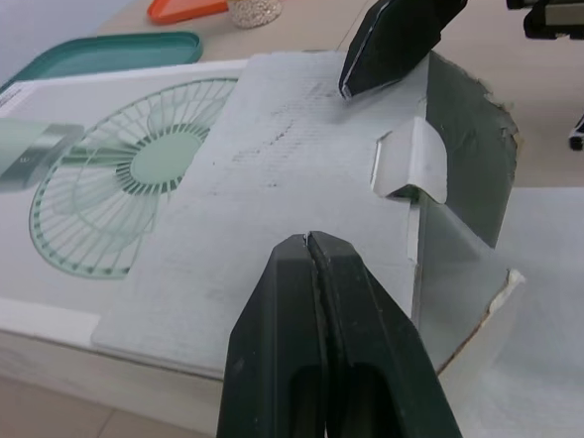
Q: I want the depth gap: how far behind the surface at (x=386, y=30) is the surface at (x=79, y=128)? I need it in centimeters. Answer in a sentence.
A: I'd say 3.4 centimeters.
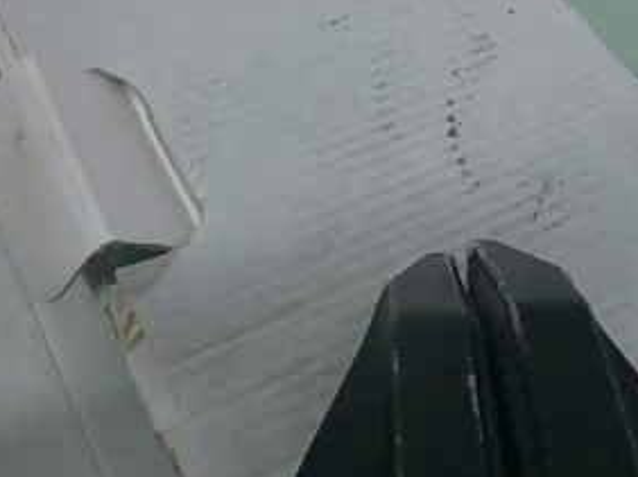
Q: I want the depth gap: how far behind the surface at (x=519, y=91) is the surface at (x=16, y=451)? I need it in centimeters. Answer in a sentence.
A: I'd say 4.3 centimeters.
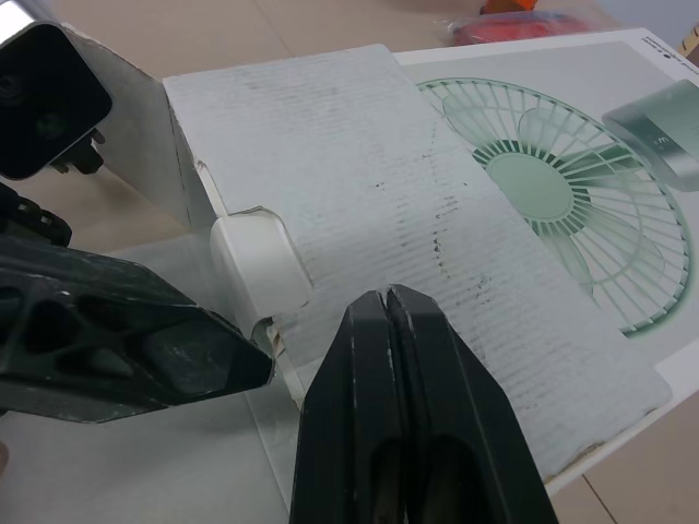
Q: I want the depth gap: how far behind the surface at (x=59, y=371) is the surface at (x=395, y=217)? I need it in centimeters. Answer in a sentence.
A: I'd say 3.6 centimeters.
